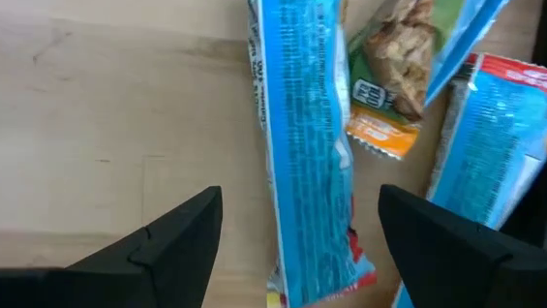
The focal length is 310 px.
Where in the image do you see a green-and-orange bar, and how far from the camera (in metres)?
(396,82), 0.097 metres

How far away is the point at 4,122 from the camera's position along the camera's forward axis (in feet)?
0.35

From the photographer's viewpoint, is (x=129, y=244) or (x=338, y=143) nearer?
(x=129, y=244)

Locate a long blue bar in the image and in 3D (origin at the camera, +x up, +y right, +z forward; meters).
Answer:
[304,141], at (0.004, 0.009, 0.092)

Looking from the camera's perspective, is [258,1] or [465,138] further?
[465,138]

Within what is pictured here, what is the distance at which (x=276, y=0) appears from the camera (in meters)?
0.09

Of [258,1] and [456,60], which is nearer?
[258,1]

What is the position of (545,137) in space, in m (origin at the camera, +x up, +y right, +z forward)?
(0.005, 0.088, 0.099)

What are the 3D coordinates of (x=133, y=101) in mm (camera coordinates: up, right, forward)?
(18, -49, 110)

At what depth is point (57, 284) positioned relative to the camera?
0.04 metres

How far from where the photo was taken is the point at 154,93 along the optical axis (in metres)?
0.11

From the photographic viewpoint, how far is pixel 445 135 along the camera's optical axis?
112 millimetres

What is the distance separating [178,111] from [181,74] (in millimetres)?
13

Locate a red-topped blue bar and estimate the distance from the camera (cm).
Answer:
(499,141), 10.1 cm

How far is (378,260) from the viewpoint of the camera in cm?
12.7

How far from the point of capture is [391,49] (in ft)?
0.31

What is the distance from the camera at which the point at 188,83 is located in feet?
0.36

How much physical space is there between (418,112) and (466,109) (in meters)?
0.02

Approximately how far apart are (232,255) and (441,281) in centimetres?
7.4

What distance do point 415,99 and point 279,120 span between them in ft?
0.15
